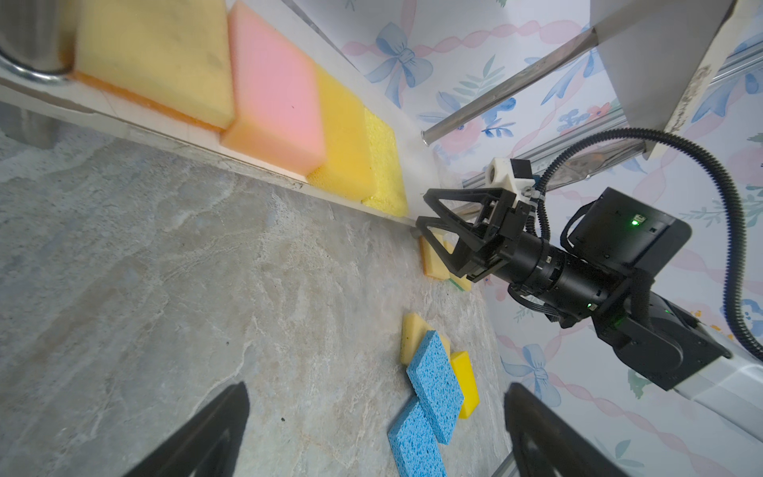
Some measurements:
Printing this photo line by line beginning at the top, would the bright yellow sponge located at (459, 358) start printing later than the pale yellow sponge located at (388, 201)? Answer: yes
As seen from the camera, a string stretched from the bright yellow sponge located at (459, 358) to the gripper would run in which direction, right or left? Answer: left
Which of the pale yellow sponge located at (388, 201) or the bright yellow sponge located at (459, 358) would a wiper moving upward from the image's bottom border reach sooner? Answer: the bright yellow sponge
